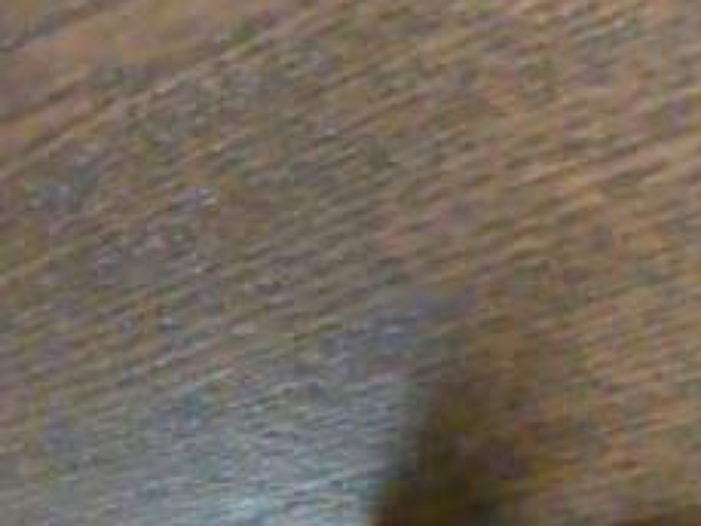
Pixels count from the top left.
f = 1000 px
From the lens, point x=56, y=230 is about 10.2 cm away.
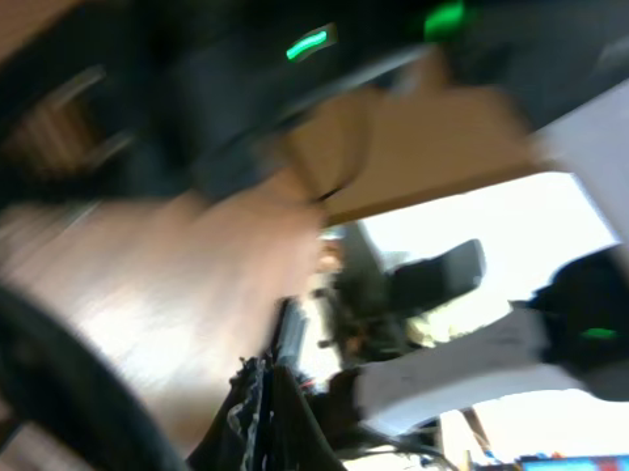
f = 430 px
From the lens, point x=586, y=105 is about 18.9 cm away.
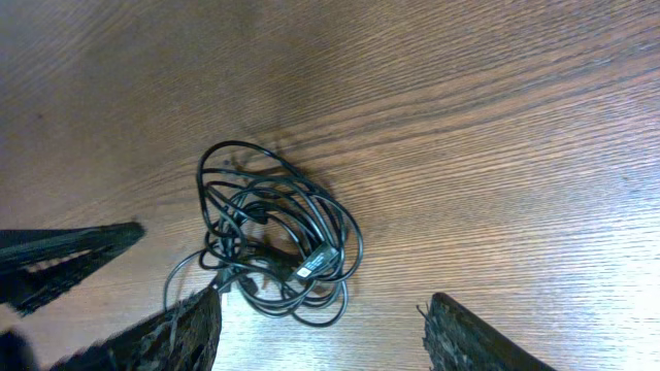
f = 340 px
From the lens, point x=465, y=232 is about 20.7 cm away.
